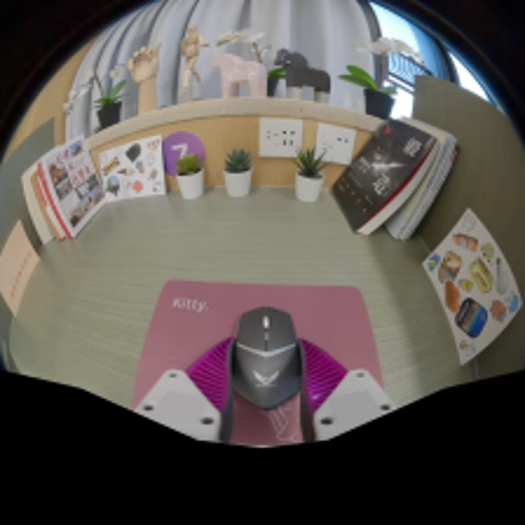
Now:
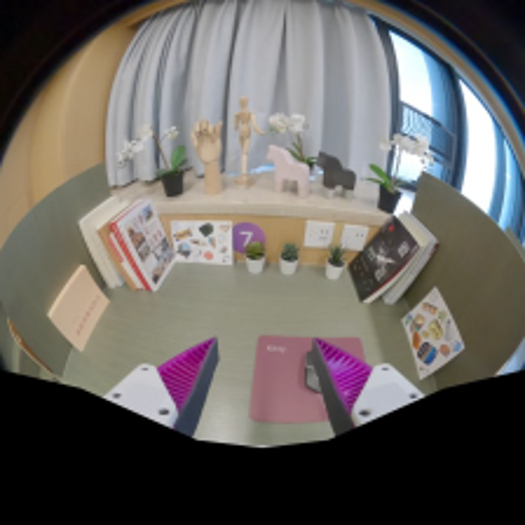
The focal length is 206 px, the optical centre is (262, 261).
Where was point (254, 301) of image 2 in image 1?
[177, 231]
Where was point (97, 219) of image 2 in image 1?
[33, 167]
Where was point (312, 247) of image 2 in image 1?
[273, 156]
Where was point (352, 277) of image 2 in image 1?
[339, 202]
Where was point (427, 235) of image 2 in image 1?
[443, 133]
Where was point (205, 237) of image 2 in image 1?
[132, 163]
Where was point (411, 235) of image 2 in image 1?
[420, 130]
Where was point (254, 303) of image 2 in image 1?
[176, 234]
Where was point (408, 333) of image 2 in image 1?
[437, 285]
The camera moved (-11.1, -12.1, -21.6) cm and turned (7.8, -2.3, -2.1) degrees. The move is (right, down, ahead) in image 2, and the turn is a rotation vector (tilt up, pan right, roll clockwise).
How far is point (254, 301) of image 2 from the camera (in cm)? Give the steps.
In image 1: (177, 231)
Lens distortion: too large to triangulate
Estimated depth ≈ 56.4 cm
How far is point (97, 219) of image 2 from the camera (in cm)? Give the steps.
In image 1: (33, 167)
Lens distortion: too large to triangulate
Estimated depth ≈ 45.6 cm
